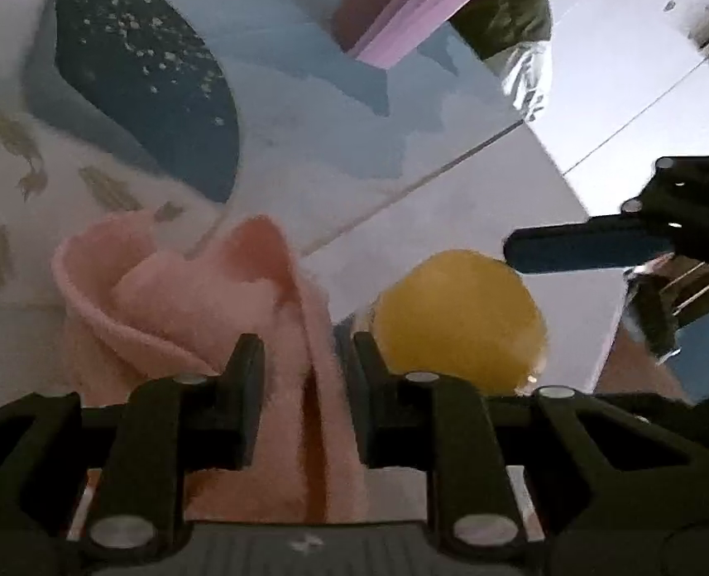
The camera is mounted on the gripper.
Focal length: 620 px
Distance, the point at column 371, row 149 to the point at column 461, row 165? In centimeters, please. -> 8.9 centimeters.
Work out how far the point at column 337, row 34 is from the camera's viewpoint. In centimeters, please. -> 43.3 centimeters.
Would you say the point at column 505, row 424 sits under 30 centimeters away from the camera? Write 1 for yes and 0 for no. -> 1
